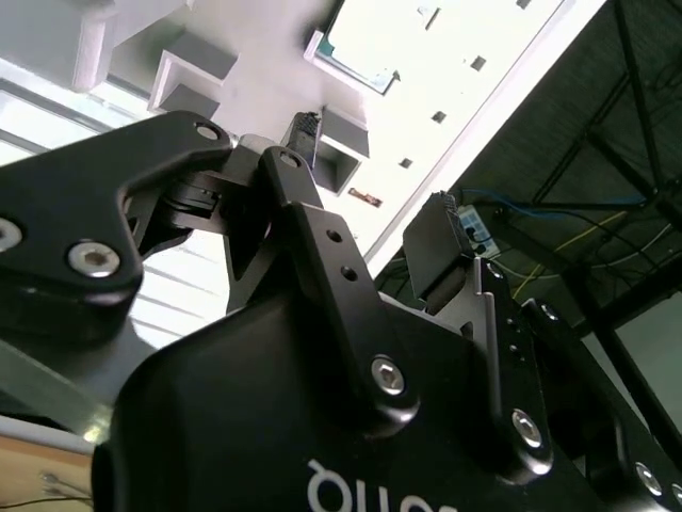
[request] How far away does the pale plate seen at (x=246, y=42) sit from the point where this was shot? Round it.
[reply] ~25 centimeters
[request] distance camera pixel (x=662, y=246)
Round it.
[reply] ~137 centimeters
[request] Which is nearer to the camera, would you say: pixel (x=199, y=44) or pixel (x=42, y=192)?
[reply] Pixel (x=42, y=192)
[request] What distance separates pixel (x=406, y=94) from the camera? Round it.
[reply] ~27 centimeters
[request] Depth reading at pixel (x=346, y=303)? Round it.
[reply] ~8 centimeters
